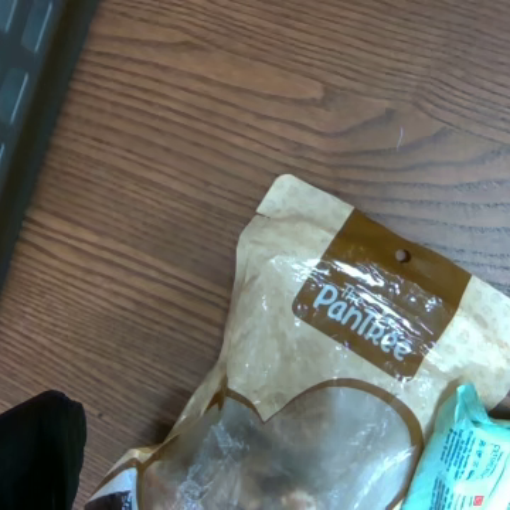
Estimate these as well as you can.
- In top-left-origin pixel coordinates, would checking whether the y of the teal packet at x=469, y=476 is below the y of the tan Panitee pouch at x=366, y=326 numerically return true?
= no
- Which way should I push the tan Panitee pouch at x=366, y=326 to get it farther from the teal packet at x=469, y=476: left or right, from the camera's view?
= left
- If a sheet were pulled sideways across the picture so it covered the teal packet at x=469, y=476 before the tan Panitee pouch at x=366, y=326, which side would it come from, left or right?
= right
